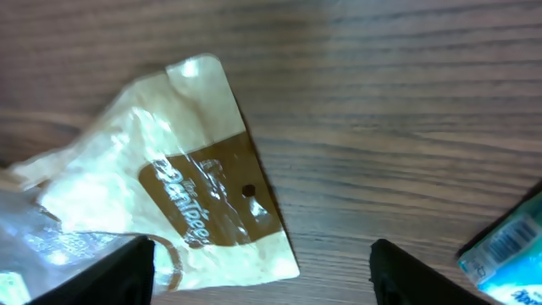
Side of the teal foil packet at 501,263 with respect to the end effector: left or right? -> Right
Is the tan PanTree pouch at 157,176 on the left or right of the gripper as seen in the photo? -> Left
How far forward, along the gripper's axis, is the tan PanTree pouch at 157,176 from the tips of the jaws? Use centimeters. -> 5.9cm
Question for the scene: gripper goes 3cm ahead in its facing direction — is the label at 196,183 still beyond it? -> Yes
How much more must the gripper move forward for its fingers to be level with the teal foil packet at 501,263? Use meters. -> 0.044m
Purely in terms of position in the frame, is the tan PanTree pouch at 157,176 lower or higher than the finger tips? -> Higher
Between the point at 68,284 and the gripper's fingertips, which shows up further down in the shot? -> The point at 68,284
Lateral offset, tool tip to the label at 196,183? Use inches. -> Left 1.6in
